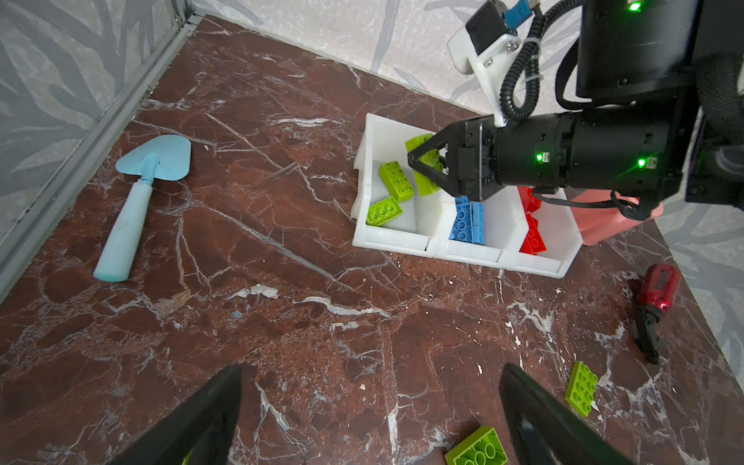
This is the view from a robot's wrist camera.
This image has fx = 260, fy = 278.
If the green lego located at (x=477, y=448) were moved to the opposite side of the gripper, would it then be to the right of the gripper from the camera's view?
no
After mirroring the image left-to-right, would the light blue trowel located at (x=140, y=193) sit to the left or right of the green lego located at (x=477, y=448)?
right
After applying np.flipud to the image, which would appear lower, the light blue trowel located at (x=140, y=193) or the green lego located at (x=477, y=448)?
the light blue trowel
If the image is covered over from the bottom upward, is the light blue trowel located at (x=140, y=193) hidden before the green lego located at (x=477, y=448)?
no
